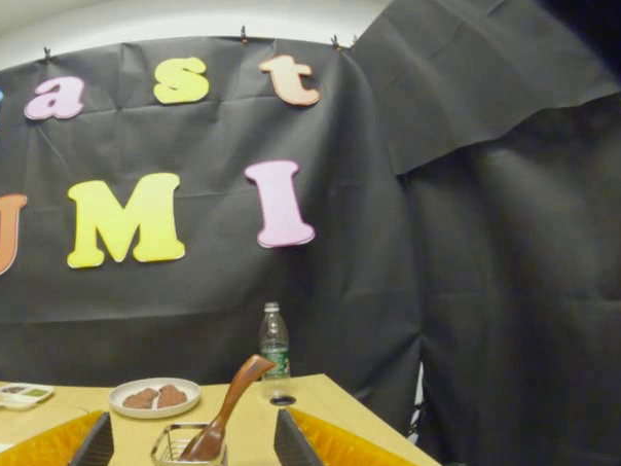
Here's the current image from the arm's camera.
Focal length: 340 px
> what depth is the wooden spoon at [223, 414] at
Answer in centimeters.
31.0cm.
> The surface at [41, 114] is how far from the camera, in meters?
0.820m from the camera.
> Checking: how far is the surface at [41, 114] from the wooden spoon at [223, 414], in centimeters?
About 123.5cm apart.
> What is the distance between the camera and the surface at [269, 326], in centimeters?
67.3cm from the camera.
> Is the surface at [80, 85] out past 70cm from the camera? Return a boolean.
true
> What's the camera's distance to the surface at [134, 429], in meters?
Close to 0.420m.
